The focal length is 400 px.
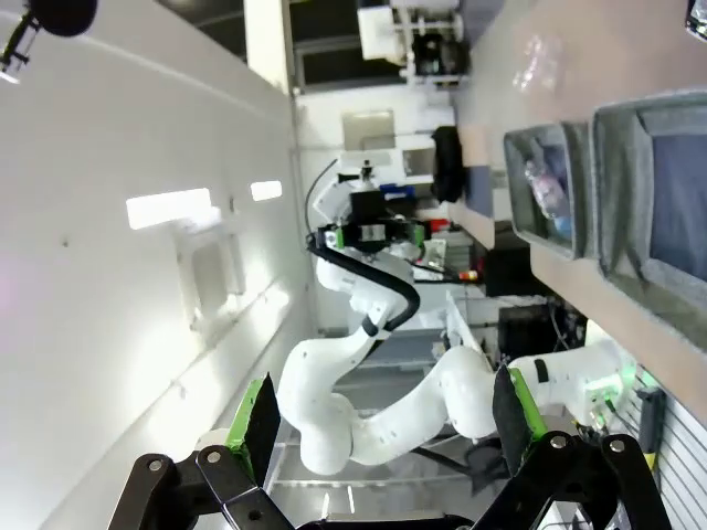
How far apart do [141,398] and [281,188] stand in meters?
3.081

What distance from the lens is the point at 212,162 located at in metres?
3.009

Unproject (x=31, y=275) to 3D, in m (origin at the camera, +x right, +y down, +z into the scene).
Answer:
(-1.309, 0.008, 1.303)

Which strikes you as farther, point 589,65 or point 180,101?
point 180,101

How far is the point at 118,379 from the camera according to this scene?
70.93 inches

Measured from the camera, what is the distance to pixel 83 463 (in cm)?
143.9

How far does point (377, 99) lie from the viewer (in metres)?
5.090

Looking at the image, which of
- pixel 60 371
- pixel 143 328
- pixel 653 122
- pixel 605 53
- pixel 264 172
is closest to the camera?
pixel 653 122

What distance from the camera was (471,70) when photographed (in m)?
3.994

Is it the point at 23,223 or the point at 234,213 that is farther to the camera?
the point at 234,213

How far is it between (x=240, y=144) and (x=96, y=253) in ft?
6.945

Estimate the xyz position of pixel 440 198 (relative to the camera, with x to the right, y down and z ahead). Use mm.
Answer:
(506, -426, 2240)

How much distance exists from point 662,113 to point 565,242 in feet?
1.176

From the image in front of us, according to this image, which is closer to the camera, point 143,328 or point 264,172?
point 143,328

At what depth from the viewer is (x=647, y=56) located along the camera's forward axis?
1.139 feet

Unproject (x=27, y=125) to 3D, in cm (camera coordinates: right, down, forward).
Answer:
(-137.0, -62.8, 123.9)

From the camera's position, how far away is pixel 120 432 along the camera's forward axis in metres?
1.750

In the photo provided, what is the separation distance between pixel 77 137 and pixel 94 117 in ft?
0.582

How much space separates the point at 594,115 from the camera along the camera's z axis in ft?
1.324

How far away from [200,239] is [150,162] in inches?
28.98

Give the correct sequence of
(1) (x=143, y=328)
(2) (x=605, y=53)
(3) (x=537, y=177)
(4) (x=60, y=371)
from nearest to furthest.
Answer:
1. (2) (x=605, y=53)
2. (3) (x=537, y=177)
3. (4) (x=60, y=371)
4. (1) (x=143, y=328)

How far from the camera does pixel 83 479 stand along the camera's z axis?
1410mm

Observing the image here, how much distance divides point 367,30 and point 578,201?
4440 millimetres
